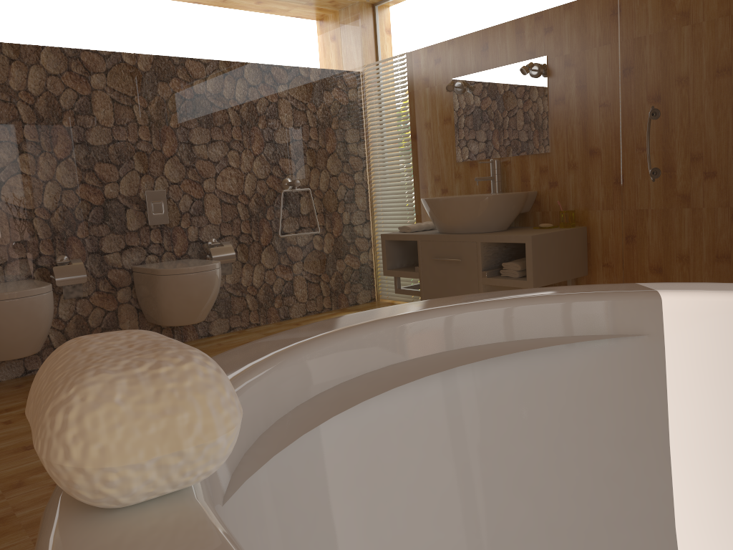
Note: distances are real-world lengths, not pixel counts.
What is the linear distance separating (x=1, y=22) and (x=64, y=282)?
1.33 meters

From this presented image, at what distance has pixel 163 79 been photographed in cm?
371

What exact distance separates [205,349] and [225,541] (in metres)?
3.52

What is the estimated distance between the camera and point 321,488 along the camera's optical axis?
25.3 inches

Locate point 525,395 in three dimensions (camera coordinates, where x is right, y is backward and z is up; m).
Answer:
(0.21, -0.82, -0.16)

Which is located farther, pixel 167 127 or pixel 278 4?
pixel 278 4

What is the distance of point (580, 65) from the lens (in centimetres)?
334

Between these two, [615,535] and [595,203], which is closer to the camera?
[615,535]

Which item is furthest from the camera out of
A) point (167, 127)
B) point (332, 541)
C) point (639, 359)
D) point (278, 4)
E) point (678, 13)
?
point (278, 4)

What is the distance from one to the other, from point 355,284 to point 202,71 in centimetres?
181

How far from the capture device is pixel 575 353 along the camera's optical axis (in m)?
0.83

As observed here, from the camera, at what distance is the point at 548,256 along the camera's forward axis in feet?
10.6

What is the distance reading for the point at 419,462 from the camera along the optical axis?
76 cm

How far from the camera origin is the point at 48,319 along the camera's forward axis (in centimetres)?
301

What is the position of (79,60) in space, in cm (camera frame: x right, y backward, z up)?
(-155, -341, 115)

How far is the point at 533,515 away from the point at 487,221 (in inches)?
108

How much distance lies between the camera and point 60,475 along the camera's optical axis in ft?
0.99

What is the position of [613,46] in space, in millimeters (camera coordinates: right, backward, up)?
(1242, -3187, 1145)

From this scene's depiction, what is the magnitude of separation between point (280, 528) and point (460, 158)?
3683 mm

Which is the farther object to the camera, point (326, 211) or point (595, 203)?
point (326, 211)

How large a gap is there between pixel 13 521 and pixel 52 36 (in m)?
2.57

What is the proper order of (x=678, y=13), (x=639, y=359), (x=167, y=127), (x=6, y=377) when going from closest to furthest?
(x=639, y=359) < (x=678, y=13) < (x=6, y=377) < (x=167, y=127)

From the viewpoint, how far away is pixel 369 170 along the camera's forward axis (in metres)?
4.74
